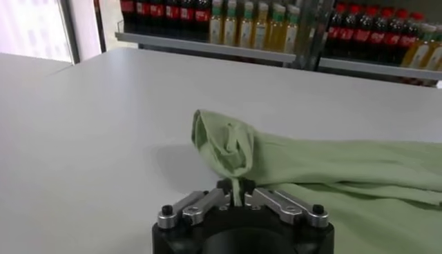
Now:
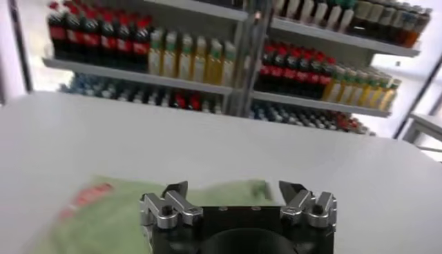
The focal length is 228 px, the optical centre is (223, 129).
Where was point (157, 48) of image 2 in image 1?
[218, 15]
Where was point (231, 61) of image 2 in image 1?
[295, 25]
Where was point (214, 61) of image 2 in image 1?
[276, 25]
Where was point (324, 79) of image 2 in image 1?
[406, 39]
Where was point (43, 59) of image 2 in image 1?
[115, 32]
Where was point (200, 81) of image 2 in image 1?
[261, 48]
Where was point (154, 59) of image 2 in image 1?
[215, 27]
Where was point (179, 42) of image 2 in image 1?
[241, 6]
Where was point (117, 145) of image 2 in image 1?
[197, 88]
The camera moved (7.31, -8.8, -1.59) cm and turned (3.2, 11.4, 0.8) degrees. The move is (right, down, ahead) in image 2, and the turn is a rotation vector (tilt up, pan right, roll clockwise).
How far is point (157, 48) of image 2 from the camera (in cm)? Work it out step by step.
In image 1: (218, 15)
Lens distortion: small
Without the rotation = (218, 15) rotated by (-3.2, -11.4, -0.8) degrees = (171, 28)
Shift in y = 28 - 48 = -20 px
Pixels from centre = 28 - 129 = -101 px
Depth = (focal length * move down - pixels from centre * move ahead) / shift = (228 * (-8.8) - (-101) * (-1.59)) / (-20) = (-2006.4 - 160.59) / (-20) = -2166.99 / (-20) = 108.3 cm
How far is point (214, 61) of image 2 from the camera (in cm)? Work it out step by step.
In image 1: (276, 25)
Lens distortion: small
Without the rotation = (276, 25) rotated by (-3.2, -11.4, -0.8) degrees = (228, 42)
Shift in y = 42 - 61 = -19 px
Pixels from centre = 42 - 129 = -87 px
Depth = (focal length * move down - pixels from centre * move ahead) / shift = (228 * (-8.8) - (-87) * (-1.59)) / (-19) = (-2006.4 - 138.33) / (-19) = -2144.73 / (-19) = 112.9 cm
